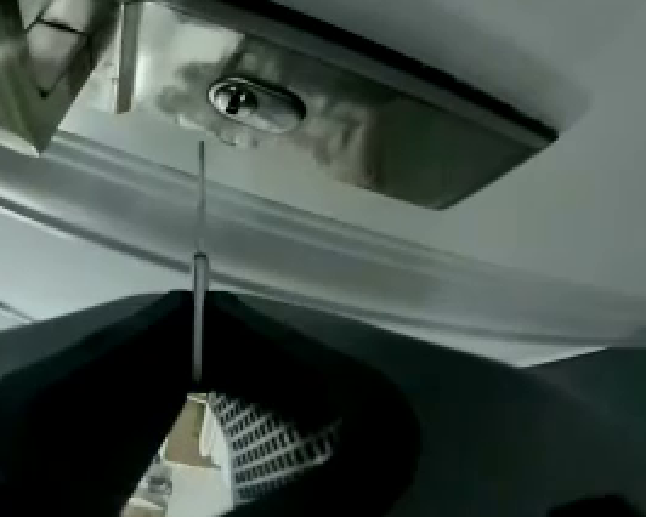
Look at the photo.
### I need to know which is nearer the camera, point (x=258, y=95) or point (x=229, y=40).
point (x=229, y=40)

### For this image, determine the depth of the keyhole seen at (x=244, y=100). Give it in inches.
4.7 inches

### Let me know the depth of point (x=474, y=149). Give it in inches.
6.0 inches

